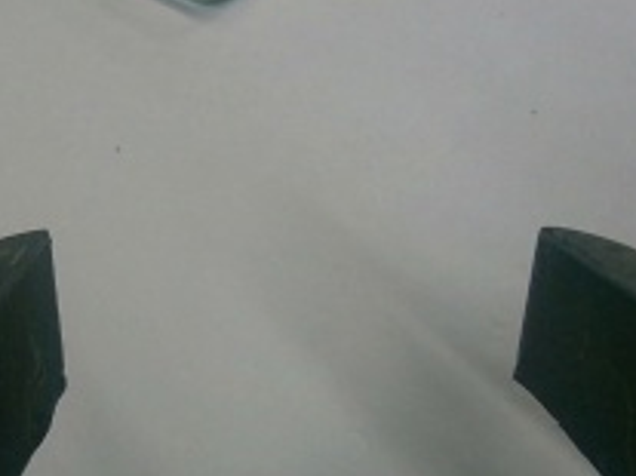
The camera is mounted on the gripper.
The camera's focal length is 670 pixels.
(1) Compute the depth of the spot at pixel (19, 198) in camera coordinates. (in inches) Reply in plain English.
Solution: Measured from the camera, the spot at pixel (19, 198) is 7.6 in away.
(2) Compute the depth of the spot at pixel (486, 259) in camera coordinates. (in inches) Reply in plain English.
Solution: Measured from the camera, the spot at pixel (486, 259) is 6.1 in away.
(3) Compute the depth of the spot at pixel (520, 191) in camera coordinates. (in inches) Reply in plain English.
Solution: Measured from the camera, the spot at pixel (520, 191) is 6.3 in away.
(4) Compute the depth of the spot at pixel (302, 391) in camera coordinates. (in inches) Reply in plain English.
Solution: Measured from the camera, the spot at pixel (302, 391) is 5.9 in away.
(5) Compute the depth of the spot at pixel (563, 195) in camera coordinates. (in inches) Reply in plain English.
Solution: Measured from the camera, the spot at pixel (563, 195) is 6.2 in away.
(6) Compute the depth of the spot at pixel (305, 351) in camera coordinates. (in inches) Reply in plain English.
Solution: Measured from the camera, the spot at pixel (305, 351) is 6.0 in away.
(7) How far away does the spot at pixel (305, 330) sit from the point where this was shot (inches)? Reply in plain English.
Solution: The distance between the lens and the spot at pixel (305, 330) is 6.1 in.
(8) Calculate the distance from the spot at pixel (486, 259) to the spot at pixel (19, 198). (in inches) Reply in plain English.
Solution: Straight-line distance, the spot at pixel (486, 259) to the spot at pixel (19, 198): 5.3 in.
